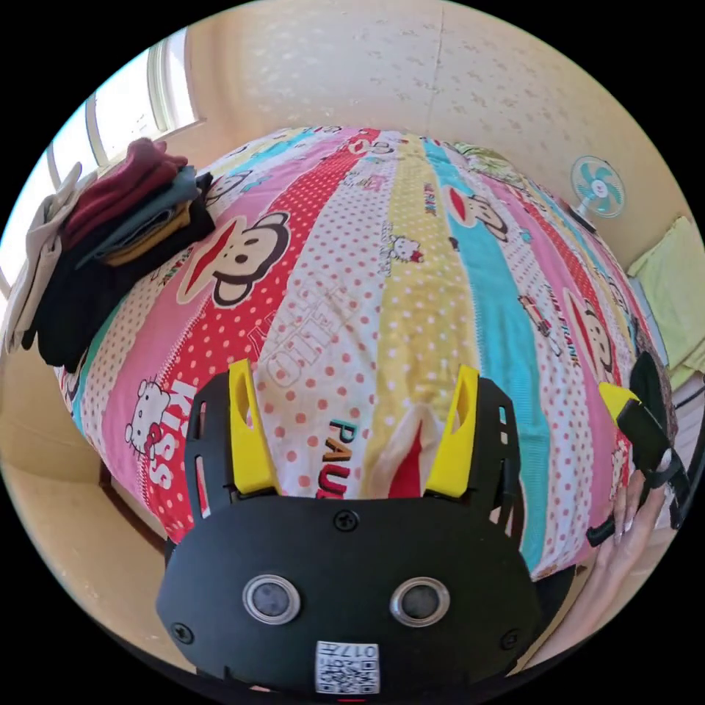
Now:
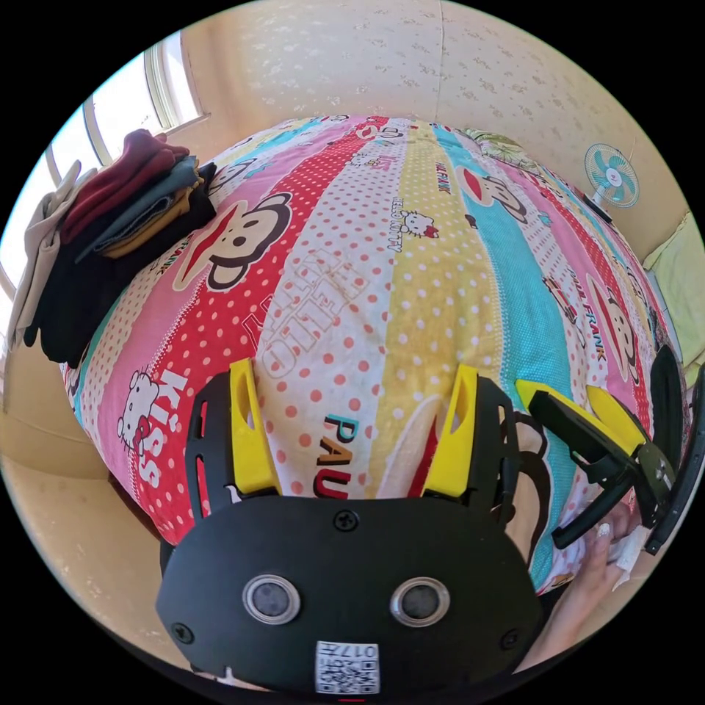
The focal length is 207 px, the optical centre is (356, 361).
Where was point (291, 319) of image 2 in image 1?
[295, 336]
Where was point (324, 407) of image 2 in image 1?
[329, 414]
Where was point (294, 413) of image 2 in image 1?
[304, 420]
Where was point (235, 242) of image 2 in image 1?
[237, 259]
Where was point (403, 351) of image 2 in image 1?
[392, 365]
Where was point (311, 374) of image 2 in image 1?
[316, 384]
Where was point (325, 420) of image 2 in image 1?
[330, 424]
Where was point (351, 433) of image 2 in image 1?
[351, 435]
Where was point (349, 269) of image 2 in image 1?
[344, 293]
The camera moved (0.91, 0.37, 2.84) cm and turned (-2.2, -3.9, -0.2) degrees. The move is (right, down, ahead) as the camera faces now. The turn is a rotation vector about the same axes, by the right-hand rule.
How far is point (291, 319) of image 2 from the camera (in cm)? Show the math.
Match in image 1: (295, 336)
Lens distortion: small
Without the rotation = (295, 336) rotated by (2.2, 3.9, 0.2) degrees = (310, 328)
Parallax in x = 310 − 291 = 19 px
Pixels from centre = 310 − 356 = -46 px
Depth = (focal length × move right − pixels from centre × move ahead) / parallax = (207 × 0.91 − (-46) × 2.84) / 19 = (188.37 − (-130.64)) / 19 = 319.01 / 19 = 16.8 cm
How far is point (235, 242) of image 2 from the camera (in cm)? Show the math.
Match in image 1: (237, 259)
Lens distortion: too large to triangulate
Depth by eye ≈ 21.4 cm
